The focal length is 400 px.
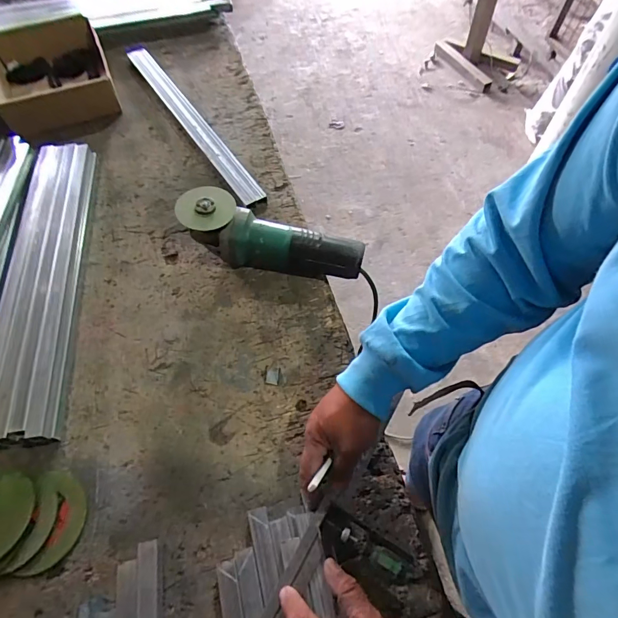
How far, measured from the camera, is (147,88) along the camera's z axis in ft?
2.793

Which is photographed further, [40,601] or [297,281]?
[297,281]

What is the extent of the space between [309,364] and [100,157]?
55.7cm

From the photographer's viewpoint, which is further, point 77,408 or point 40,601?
point 77,408

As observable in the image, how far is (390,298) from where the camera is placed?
144.7 centimetres

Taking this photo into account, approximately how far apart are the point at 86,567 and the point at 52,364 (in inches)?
9.36

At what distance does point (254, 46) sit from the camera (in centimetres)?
222.8

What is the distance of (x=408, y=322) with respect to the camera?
0.402m

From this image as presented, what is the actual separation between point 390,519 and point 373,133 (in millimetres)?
1767

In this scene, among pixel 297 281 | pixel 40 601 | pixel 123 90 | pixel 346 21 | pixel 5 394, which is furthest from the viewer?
pixel 346 21

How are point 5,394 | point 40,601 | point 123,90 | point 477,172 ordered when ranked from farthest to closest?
point 477,172 > point 123,90 > point 5,394 > point 40,601

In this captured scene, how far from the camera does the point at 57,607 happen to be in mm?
416

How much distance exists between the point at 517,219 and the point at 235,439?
1.283 ft

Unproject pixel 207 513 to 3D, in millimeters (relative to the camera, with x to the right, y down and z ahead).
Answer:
(-117, 235, 461)

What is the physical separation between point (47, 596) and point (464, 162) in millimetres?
1907

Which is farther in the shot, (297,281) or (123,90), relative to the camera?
(123,90)

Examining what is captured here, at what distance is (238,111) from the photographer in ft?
2.665

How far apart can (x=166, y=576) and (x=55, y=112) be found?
79.8 cm

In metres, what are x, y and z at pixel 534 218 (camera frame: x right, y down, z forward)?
(0.178, -0.071, 0.316)

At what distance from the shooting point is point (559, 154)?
29.1 centimetres

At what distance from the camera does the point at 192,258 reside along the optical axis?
25.03 inches

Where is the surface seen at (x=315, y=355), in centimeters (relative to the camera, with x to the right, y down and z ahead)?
(0.9, 6.4, 55.1)

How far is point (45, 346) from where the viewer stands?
0.521m
